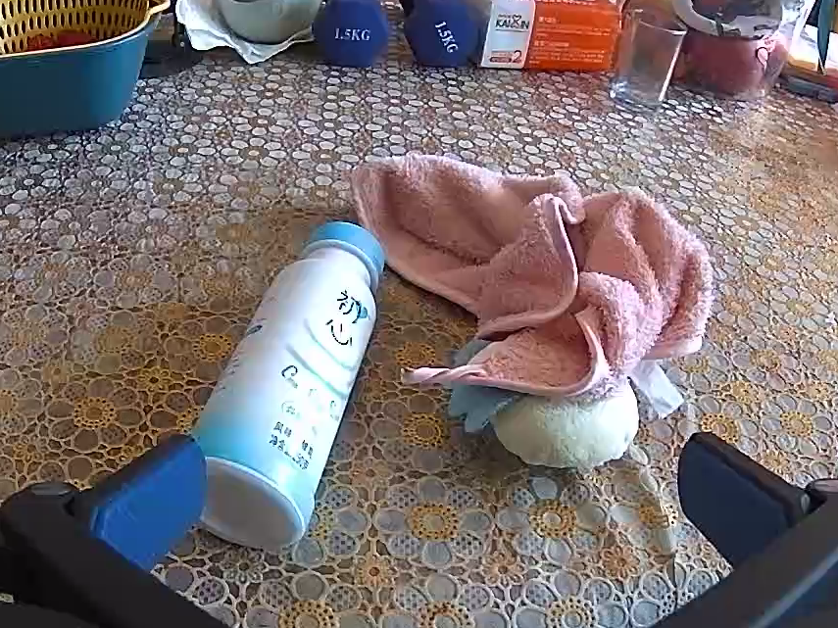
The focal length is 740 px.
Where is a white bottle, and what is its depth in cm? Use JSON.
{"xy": [268, 424], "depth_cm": 24.4}
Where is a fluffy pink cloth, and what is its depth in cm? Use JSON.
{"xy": [578, 287], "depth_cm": 31.1}
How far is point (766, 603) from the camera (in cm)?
6.5
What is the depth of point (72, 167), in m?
0.438
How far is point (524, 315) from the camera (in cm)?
31.0
